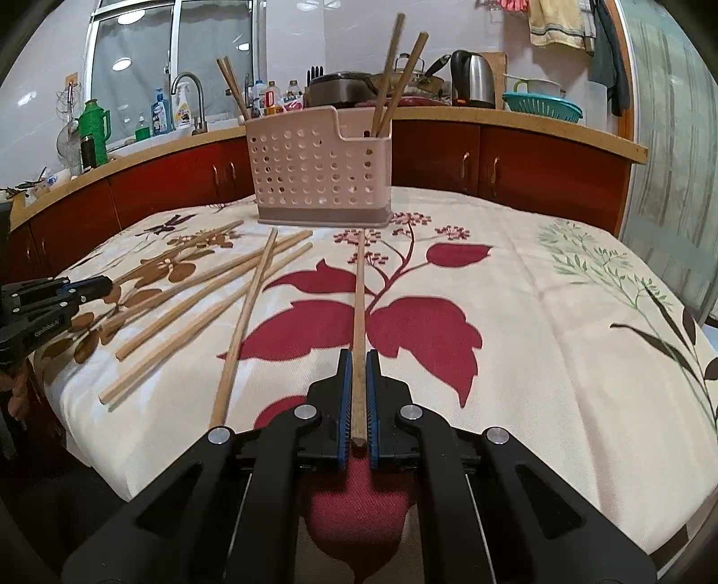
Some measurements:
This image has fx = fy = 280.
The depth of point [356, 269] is 23.8 cm.
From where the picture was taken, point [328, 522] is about 7.5 cm away.
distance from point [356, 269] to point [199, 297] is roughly 13.7 cm
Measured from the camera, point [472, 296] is 19.6 cm away.
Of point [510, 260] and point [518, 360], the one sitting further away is point [510, 260].
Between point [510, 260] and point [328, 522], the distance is 25.8 cm.
